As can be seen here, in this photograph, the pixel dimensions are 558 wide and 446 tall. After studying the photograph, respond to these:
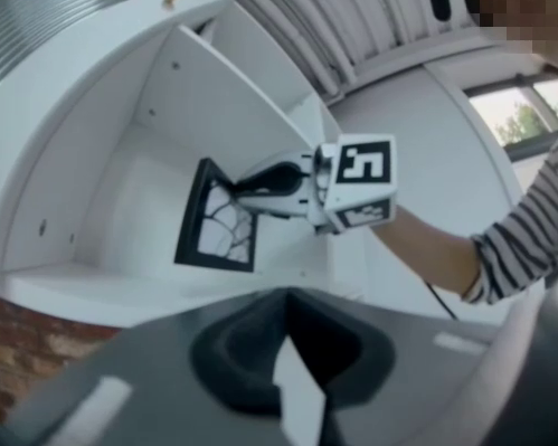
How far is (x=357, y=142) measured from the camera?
0.492 ft

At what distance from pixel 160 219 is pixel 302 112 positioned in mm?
522

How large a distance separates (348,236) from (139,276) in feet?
1.985

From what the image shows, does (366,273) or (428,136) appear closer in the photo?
(366,273)

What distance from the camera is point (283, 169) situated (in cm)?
22.1

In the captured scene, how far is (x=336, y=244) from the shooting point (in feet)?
1.972

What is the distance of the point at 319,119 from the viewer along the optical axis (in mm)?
450

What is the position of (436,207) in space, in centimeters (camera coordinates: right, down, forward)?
(78.0, -5.8, 64.5)

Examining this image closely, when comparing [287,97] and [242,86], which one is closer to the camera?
[242,86]

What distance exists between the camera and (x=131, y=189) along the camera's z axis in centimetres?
26.7

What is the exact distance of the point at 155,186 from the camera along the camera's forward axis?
1.007 feet

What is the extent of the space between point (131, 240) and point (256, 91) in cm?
35.1

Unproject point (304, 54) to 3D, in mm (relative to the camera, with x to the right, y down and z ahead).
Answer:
(150, -1017, 722)

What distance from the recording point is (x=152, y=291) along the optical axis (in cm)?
16.0

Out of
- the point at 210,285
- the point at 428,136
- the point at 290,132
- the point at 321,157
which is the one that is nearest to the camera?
the point at 321,157

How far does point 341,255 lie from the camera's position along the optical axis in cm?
57.9

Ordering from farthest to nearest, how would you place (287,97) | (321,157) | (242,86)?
(287,97) > (242,86) > (321,157)

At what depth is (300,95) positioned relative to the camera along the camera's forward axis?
496 mm

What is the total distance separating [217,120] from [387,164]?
30.7cm

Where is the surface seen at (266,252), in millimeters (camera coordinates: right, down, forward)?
(-31, 75, 430)

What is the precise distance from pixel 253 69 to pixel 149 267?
0.608 m

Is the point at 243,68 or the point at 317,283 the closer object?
the point at 317,283

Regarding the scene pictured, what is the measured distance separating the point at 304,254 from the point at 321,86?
1369 millimetres
